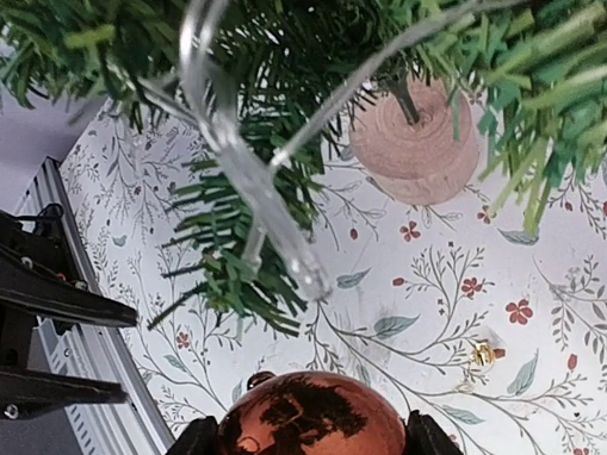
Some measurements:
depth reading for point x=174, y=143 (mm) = 423
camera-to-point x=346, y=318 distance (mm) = 280
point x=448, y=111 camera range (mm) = 235
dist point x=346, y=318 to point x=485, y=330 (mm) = 97
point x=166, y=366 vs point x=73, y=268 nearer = point x=166, y=366
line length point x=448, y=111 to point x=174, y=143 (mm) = 299
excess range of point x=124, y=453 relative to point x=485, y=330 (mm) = 104
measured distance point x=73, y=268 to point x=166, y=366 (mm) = 205
